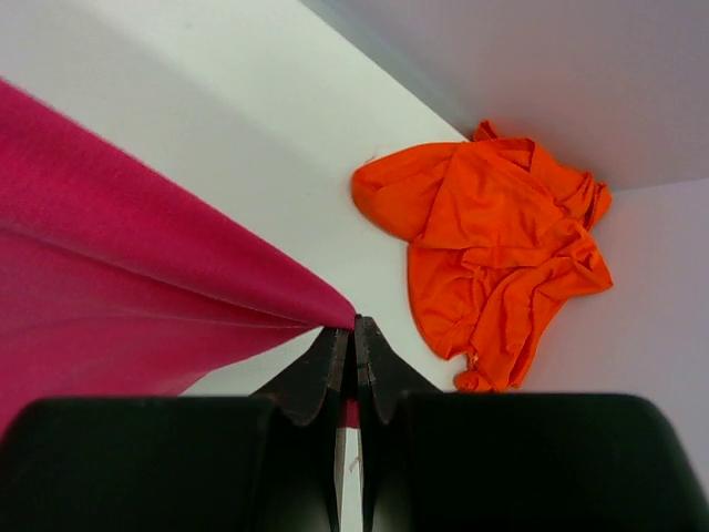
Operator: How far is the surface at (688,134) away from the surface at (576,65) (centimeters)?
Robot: Approx. 13.7 centimeters.
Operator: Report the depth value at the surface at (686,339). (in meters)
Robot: Approx. 0.420 meters.
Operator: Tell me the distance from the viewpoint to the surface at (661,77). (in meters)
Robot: Approx. 0.381 meters.
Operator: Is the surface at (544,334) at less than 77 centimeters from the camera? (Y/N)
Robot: Y.
